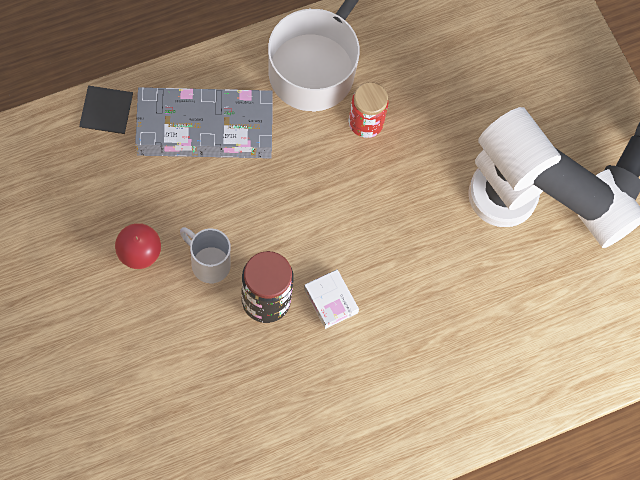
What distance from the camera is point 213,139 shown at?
8.843 ft

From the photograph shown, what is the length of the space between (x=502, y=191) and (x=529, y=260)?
172 mm

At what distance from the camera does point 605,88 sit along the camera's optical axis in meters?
2.834

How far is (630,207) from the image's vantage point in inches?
103.64

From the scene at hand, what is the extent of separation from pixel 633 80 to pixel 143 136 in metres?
0.951

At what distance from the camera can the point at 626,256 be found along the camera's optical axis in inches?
106.94

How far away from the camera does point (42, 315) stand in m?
2.615

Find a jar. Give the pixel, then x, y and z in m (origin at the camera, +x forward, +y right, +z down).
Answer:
(267, 287), at (2.498, -0.089, 0.081)

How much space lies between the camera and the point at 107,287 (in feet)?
8.662

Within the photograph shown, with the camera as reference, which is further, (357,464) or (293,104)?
(293,104)

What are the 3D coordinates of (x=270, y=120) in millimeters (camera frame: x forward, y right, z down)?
(2715, -92, -221)

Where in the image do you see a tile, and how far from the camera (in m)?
[106, 109], 2.755 m

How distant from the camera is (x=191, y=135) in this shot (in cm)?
269.6

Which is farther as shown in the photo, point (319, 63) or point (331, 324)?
point (319, 63)

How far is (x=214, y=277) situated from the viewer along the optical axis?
2.625 metres

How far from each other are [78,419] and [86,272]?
270 millimetres

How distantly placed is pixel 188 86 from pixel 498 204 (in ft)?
2.057

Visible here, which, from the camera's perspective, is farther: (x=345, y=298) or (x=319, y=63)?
(x=319, y=63)

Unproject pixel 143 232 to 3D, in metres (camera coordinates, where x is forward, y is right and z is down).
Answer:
(2.602, -0.313, -0.013)
